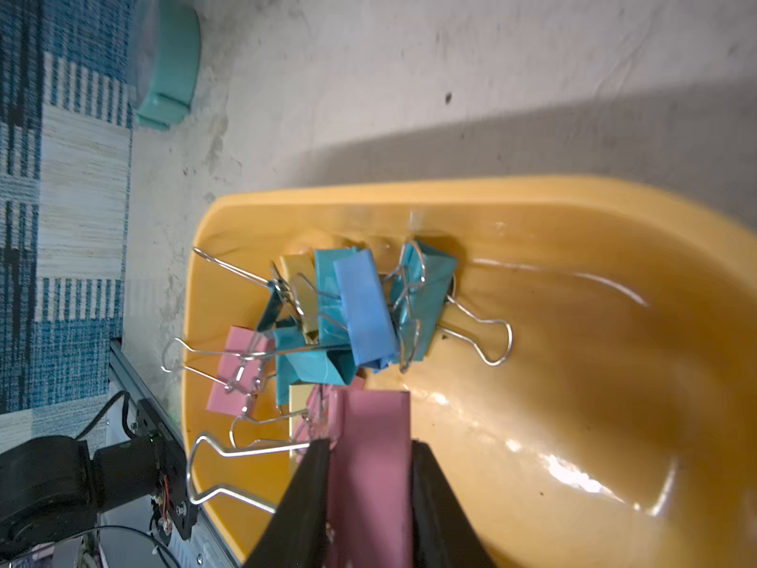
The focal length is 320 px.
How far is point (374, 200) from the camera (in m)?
0.10
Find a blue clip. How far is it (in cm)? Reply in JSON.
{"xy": [370, 328], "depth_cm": 14.7}
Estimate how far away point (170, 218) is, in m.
0.41
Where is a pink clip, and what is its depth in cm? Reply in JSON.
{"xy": [224, 401], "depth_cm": 20.2}
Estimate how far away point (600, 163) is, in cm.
11.6
